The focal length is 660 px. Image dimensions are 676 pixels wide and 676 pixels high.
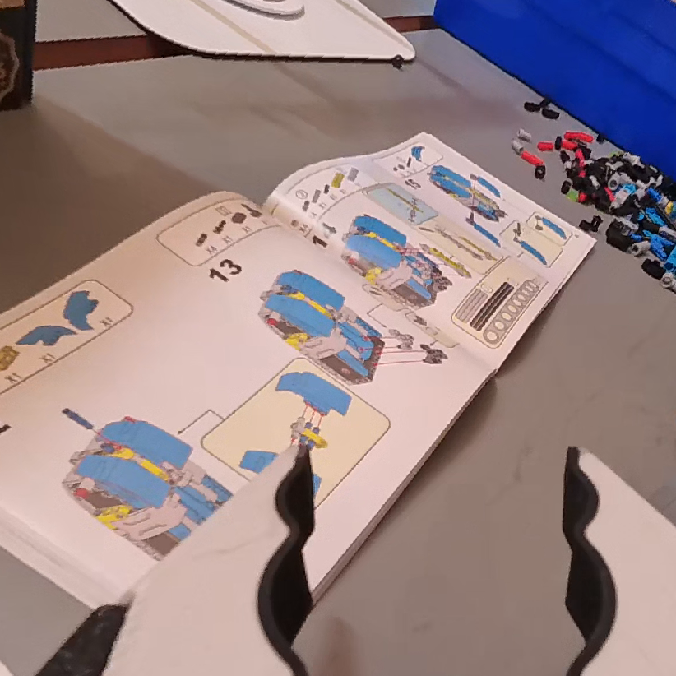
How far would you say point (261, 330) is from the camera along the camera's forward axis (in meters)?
0.25

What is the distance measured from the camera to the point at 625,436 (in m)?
0.29

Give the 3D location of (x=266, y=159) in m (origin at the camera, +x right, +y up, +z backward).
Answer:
(-0.031, 0.080, -0.373)

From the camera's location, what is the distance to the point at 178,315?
0.24 metres

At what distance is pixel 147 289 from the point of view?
24.7cm

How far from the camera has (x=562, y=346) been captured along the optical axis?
331 millimetres

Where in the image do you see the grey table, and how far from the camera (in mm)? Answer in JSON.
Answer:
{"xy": [471, 622], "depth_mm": 190}

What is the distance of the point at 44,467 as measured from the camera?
0.19 meters

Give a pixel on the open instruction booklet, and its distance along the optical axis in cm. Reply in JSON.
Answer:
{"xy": [206, 374], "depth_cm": 22.9}

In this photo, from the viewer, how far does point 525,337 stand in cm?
32.5

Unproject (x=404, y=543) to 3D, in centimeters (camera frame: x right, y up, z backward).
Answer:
(2.2, -6.8, -20.7)

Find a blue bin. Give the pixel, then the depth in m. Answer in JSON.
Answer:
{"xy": [599, 32], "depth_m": 0.575}

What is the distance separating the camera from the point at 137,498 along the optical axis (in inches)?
7.49
